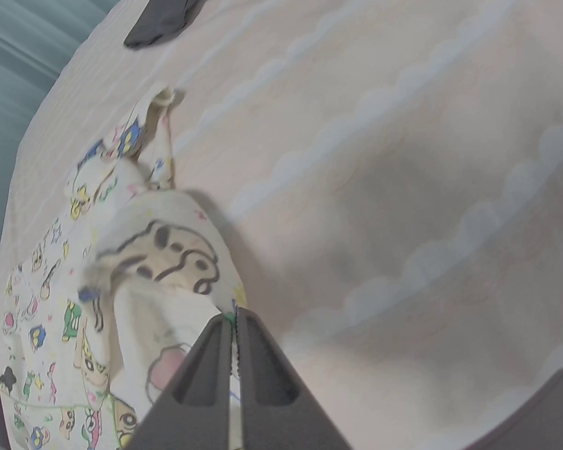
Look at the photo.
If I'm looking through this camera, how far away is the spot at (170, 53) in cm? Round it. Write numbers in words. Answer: Twenty-one centimetres.
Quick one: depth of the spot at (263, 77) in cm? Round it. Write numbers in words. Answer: Fifteen centimetres.
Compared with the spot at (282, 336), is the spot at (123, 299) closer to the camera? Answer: Yes.
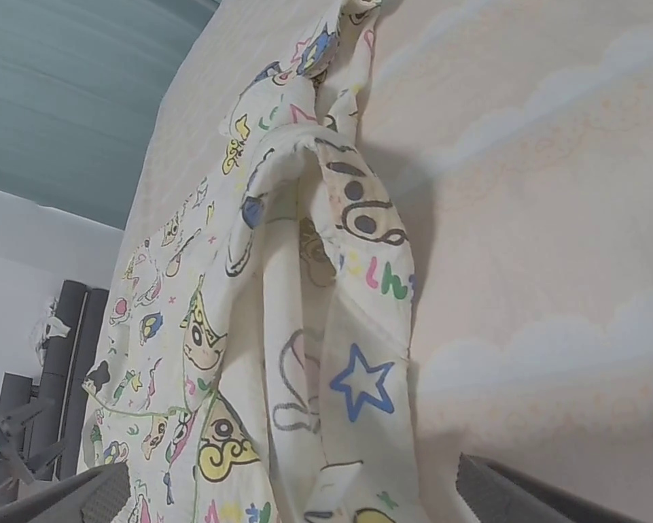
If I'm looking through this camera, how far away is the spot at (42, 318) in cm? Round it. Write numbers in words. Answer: One hundred seventy-five centimetres.
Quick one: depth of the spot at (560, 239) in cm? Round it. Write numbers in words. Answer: Nine centimetres.
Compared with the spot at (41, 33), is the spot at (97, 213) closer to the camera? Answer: No.
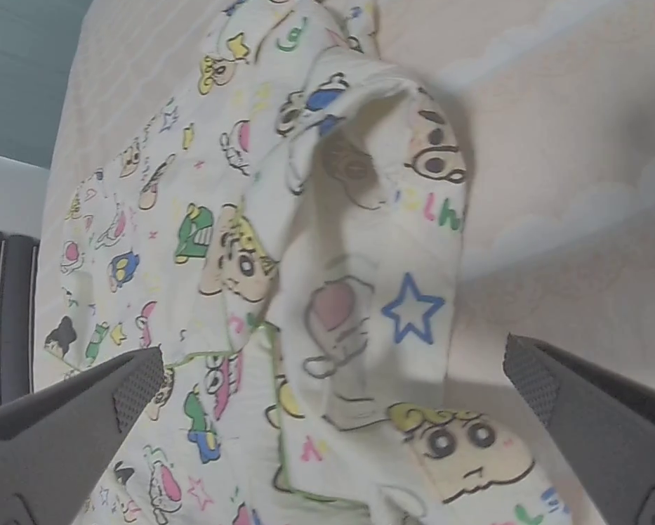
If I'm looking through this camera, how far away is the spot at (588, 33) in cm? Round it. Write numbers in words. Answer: Eleven centimetres.
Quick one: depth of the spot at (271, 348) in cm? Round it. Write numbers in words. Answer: Seventeen centimetres.
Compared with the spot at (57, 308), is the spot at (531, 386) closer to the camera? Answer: Yes.
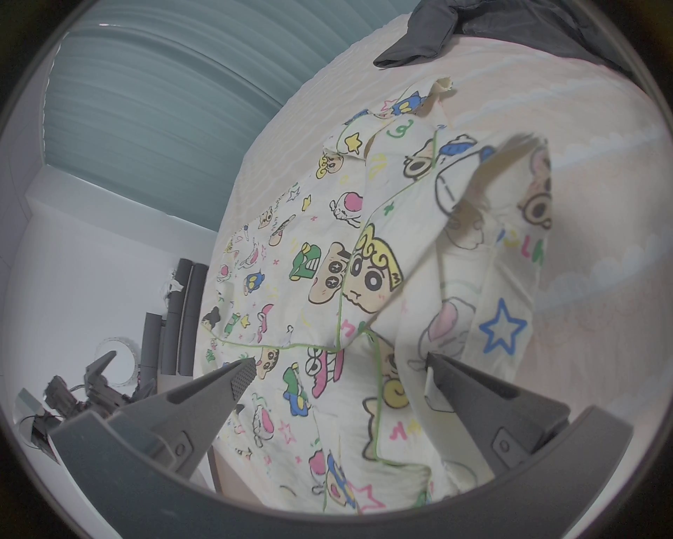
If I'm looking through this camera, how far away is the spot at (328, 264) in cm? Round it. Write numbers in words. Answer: Sixteen centimetres.
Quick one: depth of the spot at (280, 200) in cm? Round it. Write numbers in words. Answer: Twenty-eight centimetres.
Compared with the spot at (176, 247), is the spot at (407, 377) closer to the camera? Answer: Yes.
